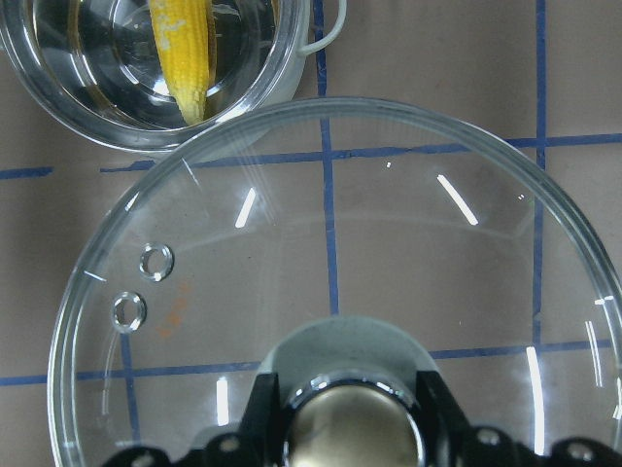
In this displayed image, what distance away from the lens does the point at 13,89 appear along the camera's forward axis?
0.484 meters

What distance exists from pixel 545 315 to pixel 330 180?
0.297 m

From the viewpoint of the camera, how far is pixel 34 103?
1.596 feet

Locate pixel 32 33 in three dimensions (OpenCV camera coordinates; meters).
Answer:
(-0.227, -0.157, 0.356)

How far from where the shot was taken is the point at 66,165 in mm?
496

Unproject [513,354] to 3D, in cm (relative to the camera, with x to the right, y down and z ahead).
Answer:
(23.2, 14.7, 53.0)

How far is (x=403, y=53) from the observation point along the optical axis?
482 millimetres

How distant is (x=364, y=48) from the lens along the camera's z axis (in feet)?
1.577

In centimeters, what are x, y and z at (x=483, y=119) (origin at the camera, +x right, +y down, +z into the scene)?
(18.3, -12.2, 49.2)

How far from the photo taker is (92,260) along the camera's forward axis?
19.3cm

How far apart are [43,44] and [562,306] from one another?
1.920ft

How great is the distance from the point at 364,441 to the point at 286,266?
15.29 inches

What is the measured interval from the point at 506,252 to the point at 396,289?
0.133m

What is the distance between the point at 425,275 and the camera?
0.515 m

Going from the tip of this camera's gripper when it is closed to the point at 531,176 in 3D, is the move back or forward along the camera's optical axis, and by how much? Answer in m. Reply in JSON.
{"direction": "forward", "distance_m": 0.033}

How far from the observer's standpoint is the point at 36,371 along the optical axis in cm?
52.8

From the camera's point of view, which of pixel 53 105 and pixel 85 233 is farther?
pixel 85 233

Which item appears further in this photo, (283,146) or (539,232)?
(539,232)

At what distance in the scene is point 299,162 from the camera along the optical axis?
491mm

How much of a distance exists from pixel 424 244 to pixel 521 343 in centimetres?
16.8

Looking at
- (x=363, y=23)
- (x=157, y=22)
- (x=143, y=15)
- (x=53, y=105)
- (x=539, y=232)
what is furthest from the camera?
(x=539, y=232)

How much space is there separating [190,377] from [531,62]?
1.705 ft

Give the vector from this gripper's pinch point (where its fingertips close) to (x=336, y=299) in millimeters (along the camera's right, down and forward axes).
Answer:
(12, 19, 358)

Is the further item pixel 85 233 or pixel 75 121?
pixel 85 233

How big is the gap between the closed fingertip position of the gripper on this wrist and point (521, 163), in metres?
0.122

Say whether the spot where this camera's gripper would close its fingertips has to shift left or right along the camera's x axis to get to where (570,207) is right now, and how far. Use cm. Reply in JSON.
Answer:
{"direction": "right", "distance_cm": 9.7}

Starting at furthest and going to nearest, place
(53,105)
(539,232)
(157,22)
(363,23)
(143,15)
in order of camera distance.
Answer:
(539,232) > (363,23) > (143,15) > (157,22) > (53,105)
